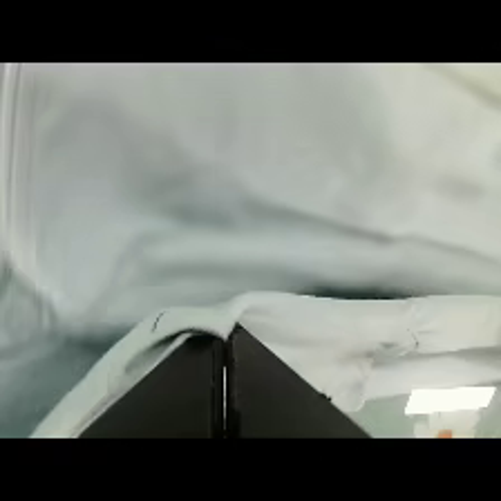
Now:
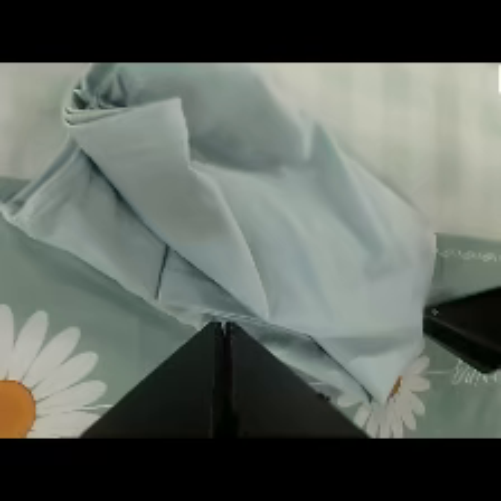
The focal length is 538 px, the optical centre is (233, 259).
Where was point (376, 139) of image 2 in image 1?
out of view
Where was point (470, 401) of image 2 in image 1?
out of view
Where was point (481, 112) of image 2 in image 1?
out of view
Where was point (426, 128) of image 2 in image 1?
out of view
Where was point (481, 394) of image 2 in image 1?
out of view
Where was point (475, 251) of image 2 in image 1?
out of view
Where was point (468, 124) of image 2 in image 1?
out of view
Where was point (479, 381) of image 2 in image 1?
out of view
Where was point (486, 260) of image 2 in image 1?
out of view
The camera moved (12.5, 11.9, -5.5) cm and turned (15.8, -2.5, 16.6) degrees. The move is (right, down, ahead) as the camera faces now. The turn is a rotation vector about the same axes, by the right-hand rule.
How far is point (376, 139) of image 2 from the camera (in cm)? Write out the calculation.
In image 1: out of view, so can't triangulate
Depth ≈ 48.1 cm
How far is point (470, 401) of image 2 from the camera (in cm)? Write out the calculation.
In image 1: out of view, so can't triangulate
Depth ≈ 52.1 cm
